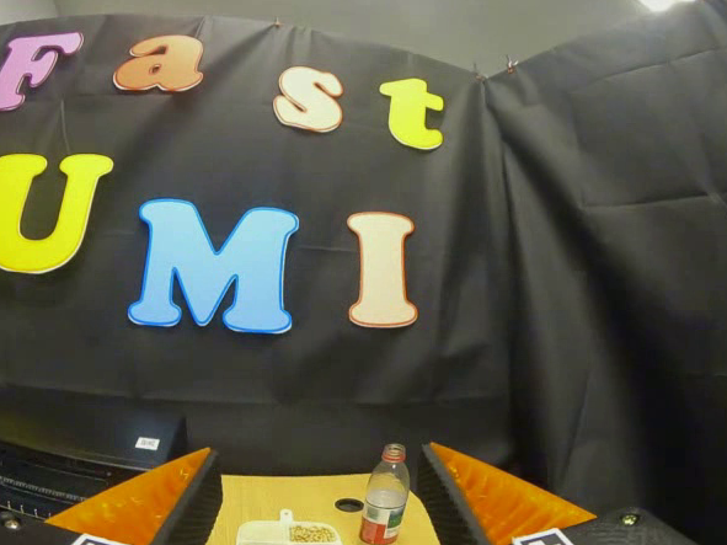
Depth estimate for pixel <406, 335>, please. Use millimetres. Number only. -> 838
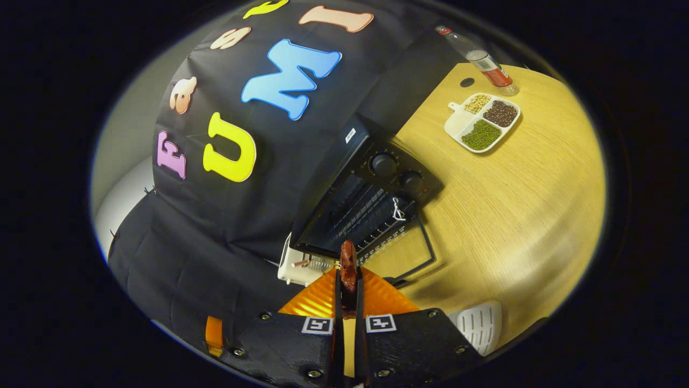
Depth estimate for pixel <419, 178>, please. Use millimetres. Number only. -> 263
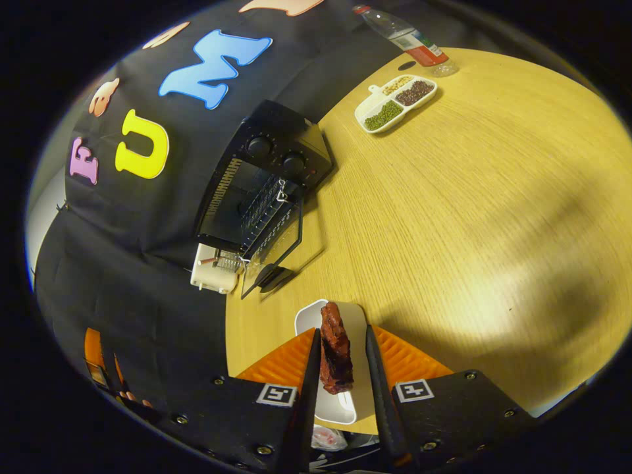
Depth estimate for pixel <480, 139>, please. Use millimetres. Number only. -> 137
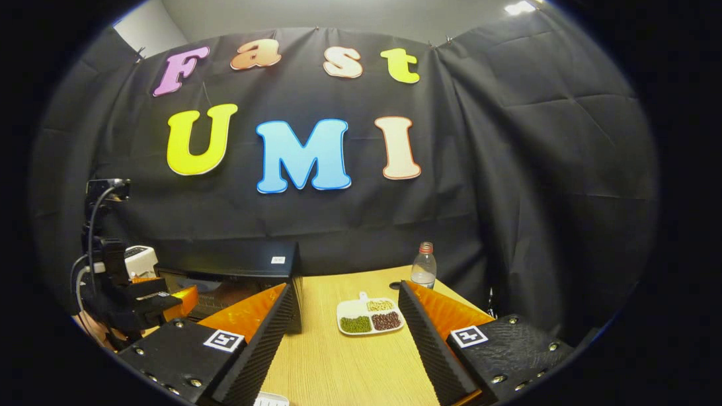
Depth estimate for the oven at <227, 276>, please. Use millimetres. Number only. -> 311
